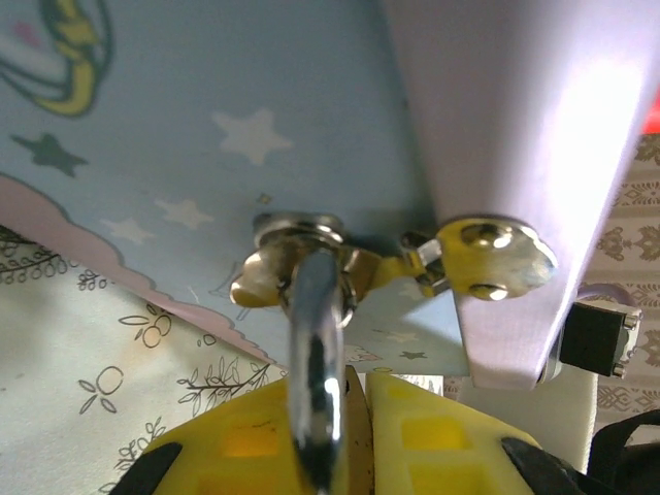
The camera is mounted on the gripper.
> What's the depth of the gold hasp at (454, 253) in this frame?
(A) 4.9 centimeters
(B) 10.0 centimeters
(A)
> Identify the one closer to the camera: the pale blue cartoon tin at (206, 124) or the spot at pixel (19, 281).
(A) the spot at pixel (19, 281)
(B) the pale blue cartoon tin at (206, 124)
(B)
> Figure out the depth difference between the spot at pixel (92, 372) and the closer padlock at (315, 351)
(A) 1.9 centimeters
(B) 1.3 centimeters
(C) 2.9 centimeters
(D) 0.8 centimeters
(C)
